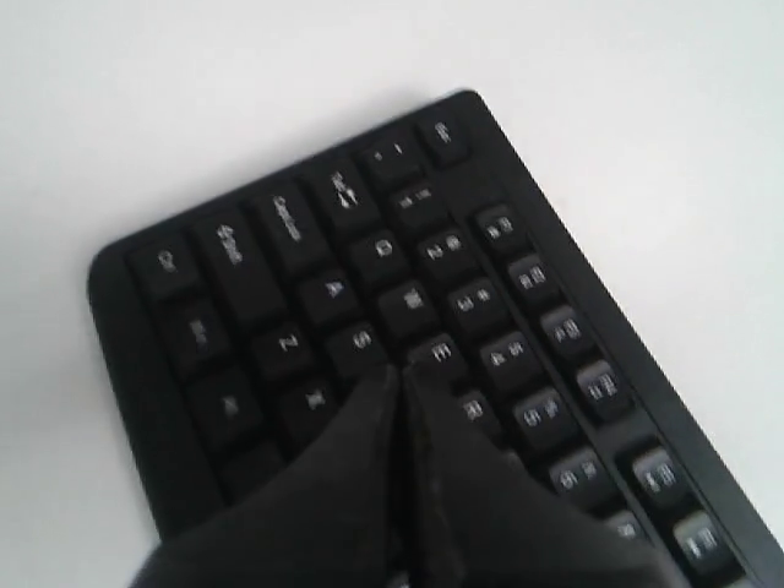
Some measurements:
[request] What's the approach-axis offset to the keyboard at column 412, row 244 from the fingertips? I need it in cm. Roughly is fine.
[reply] Around 7 cm to go.
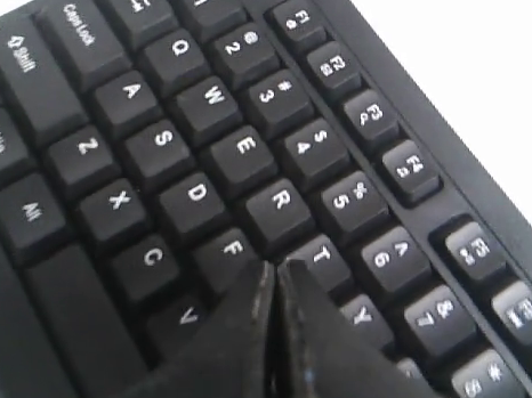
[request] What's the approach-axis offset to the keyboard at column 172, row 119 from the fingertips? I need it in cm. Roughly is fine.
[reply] Around 6 cm to go.
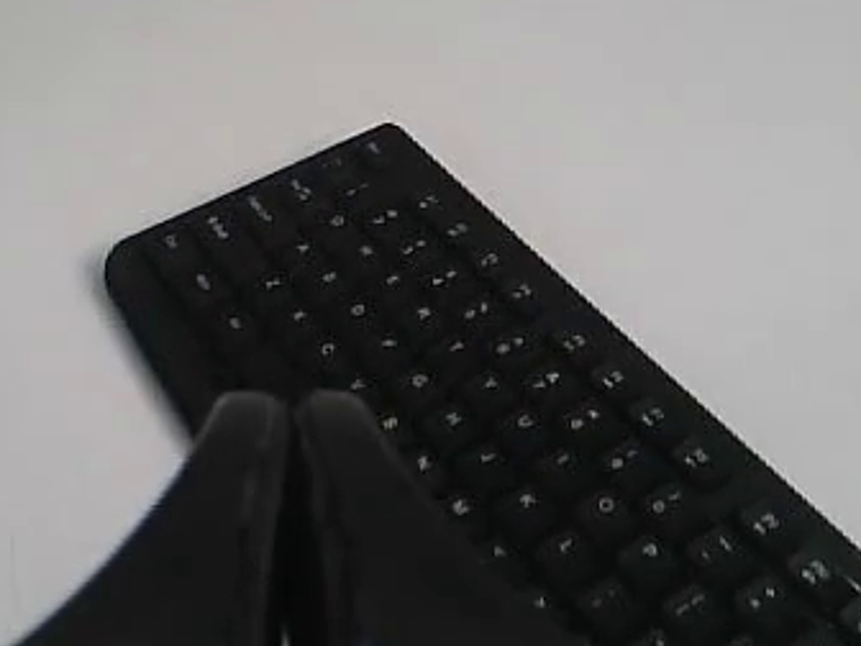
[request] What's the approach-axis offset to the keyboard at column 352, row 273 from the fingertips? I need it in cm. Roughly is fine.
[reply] Around 33 cm to go.
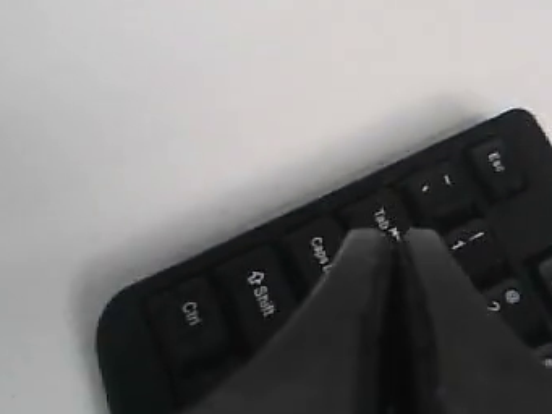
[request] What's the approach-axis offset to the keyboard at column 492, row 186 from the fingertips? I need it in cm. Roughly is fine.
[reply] Around 10 cm to go.
